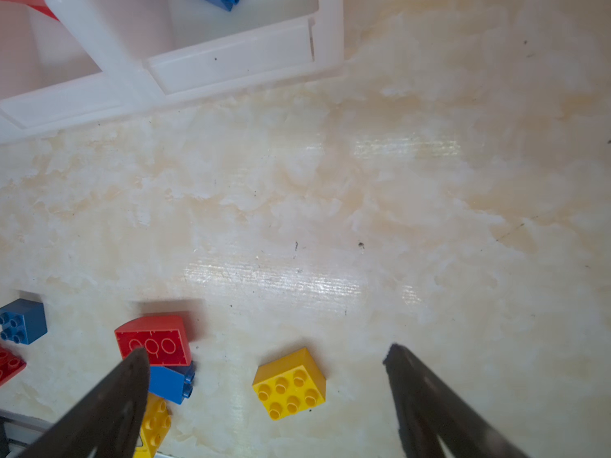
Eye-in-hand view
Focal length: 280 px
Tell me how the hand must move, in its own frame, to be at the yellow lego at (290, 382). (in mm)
Move 19 mm to the right, 115 mm down and 67 mm forward.
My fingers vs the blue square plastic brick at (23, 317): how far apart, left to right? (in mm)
232 mm to the left, more or less.
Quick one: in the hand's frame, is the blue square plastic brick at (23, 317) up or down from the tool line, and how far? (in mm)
It's 119 mm down.
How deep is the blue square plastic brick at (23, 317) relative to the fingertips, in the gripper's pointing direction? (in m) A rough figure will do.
The blue square plastic brick at (23, 317): 0.13 m.
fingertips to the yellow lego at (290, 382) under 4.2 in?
no
